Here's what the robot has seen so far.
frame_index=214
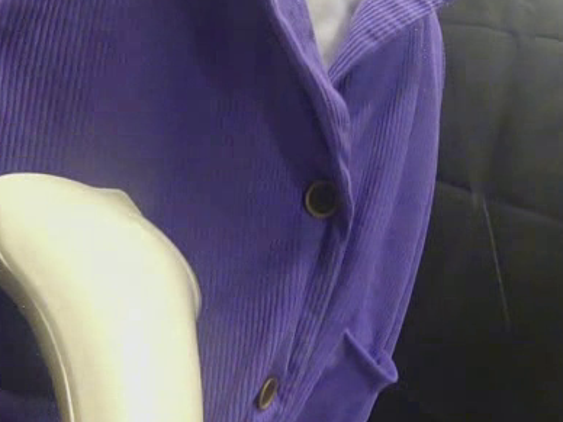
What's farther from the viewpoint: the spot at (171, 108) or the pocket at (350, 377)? The pocket at (350, 377)
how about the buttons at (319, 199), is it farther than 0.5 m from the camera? No
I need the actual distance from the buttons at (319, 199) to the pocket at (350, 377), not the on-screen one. 0.139 m
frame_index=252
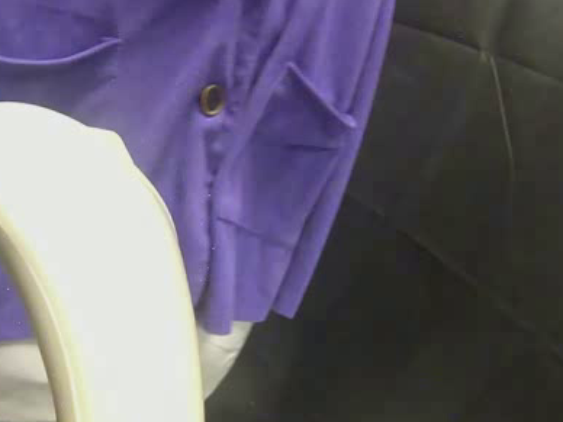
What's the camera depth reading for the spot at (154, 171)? 0.292 m
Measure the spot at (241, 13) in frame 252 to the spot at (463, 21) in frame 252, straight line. 0.648 m
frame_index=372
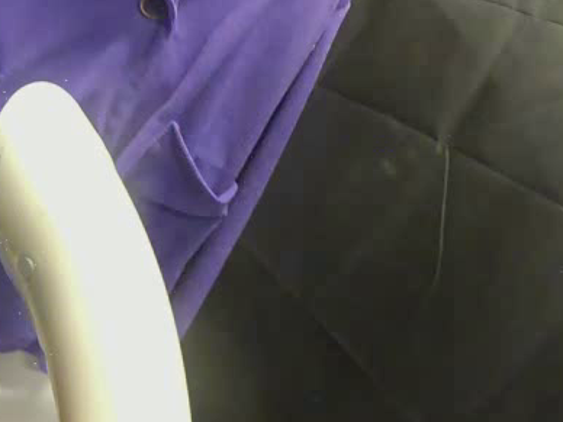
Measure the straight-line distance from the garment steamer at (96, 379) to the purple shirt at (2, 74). 0.218 m
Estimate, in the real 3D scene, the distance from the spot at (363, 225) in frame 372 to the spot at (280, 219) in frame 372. 0.157 m
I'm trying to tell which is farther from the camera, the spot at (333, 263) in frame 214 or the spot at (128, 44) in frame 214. The spot at (333, 263) in frame 214
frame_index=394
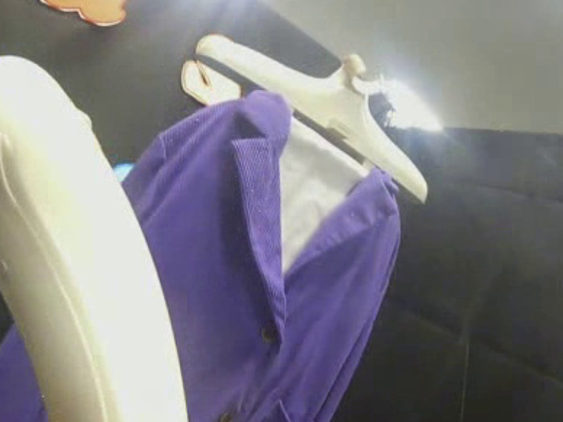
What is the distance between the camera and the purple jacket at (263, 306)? 0.500 m
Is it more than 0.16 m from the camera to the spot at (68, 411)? No
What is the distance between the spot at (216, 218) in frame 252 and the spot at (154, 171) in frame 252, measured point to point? 0.059 m
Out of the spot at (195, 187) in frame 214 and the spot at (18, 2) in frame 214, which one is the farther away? The spot at (195, 187) in frame 214
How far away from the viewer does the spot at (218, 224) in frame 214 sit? 0.220 m
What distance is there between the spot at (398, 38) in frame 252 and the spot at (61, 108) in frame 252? 0.757 m
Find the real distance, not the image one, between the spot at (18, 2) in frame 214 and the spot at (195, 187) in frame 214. 0.120 m
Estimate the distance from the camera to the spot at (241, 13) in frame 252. 0.290 m
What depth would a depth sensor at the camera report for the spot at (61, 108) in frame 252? 0.252 m
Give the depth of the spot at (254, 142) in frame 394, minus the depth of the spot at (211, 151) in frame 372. 0.148 m
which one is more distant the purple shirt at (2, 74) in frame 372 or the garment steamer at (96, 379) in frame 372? The purple shirt
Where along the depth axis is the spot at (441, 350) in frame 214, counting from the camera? 0.716 m
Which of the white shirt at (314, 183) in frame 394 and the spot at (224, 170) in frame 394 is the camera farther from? The white shirt at (314, 183) in frame 394
